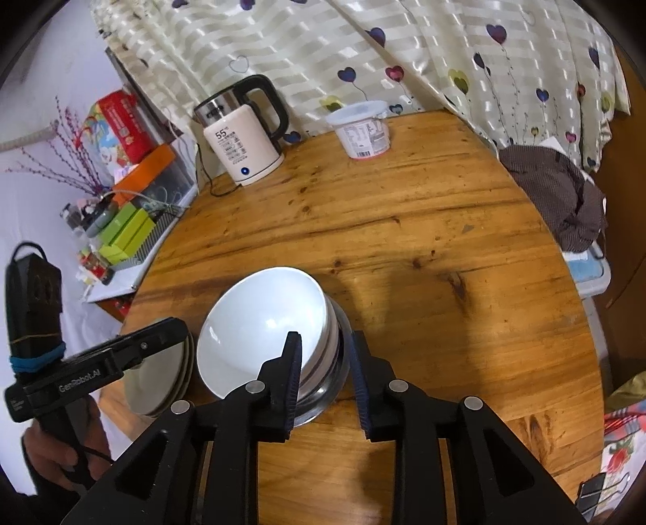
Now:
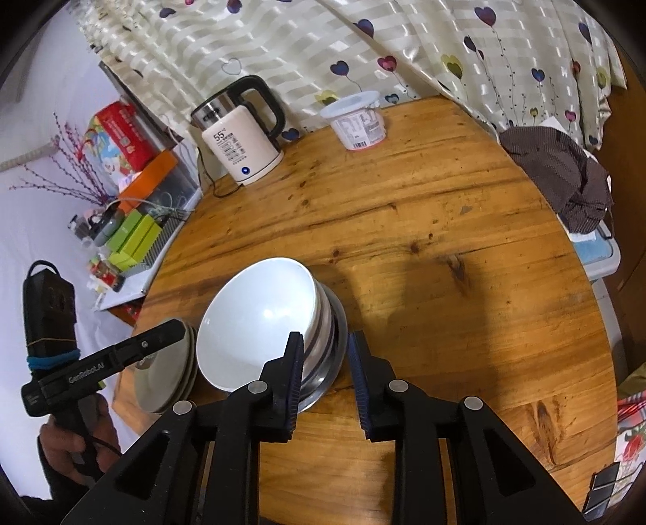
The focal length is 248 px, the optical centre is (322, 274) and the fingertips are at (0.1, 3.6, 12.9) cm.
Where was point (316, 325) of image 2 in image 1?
[325, 342]
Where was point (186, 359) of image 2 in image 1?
[181, 360]
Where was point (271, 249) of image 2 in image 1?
[270, 254]
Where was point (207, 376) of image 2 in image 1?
[206, 382]
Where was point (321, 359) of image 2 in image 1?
[327, 373]
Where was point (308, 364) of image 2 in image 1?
[315, 378]
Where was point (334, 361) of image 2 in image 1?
[338, 375]
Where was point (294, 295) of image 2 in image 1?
[300, 305]
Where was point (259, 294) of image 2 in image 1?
[263, 302]
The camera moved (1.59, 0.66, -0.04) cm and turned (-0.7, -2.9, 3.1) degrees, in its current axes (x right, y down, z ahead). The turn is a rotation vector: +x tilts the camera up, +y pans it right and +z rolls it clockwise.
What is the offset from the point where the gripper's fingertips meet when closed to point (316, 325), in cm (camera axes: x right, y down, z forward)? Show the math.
Same point in image 1: (325, 342)
Lens distortion: small
With the camera's turn undone = (325, 342) rotated by (0.7, 2.9, -3.1) degrees = (341, 338)
Shift in x = 341 − 316 = 25 px
Pixels from centre = 341 − 322 = 19 px
Depth = (focal length × move right − pixels from centre × move ahead) ÷ shift = (248 × 1.59 − 19 × (-0.04)) ÷ 25 = (394.32 − (-0.76)) ÷ 25 = 395.08 ÷ 25 = 15.8 cm
Right of the camera = (x − centre x) × depth ÷ focal length = (316 − 322) × 15.8 ÷ 248 = -0.4 cm
Down from the camera = (y − centre y) × depth ÷ focal length = (325 − 274) × 15.8 ÷ 248 = 3.2 cm
Offset = (right, down, depth) − fingertips = (-0.4, 3.2, 15.8) − (0.1, 3.6, 12.9) = (-0.5, -0.4, 2.9) cm
Between the fingers? no
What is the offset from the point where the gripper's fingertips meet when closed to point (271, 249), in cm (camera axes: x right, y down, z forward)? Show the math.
Same point in image 1: (270, 254)
Lens distortion: small
With the camera's turn undone = (270, 254) rotated by (0.7, 2.9, -3.1) degrees = (282, 254)
Shift in x = 282 − 271 = 11 px
Pixels from centre = 282 − 322 = -40 px
Depth = (focal length × move right − pixels from centre × move ahead) ÷ shift = (248 × 1.59 − (-40) × (-0.04)) ÷ 11 = (394.32 − 1.6) ÷ 11 = 392.72 ÷ 11 = 35.7 cm
Right of the camera ≈ -7.5 cm
Down from the camera ≈ -3.6 cm
Offset = (right, down, depth) − fingertips = (-7.5, -3.6, 35.7) − (0.1, 3.6, 12.9) = (-7.6, -7.2, 22.8) cm
Between the fingers? no
